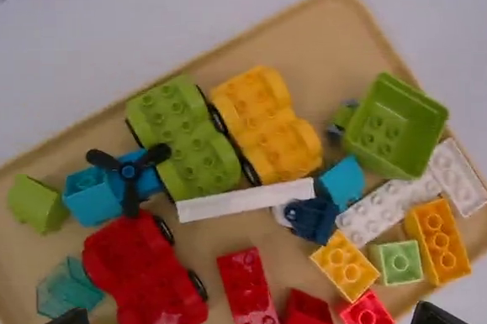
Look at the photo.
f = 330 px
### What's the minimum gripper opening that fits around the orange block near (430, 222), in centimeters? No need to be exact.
4 cm.

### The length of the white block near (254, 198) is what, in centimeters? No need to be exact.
10 cm.

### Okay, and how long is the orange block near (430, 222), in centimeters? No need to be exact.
6 cm.

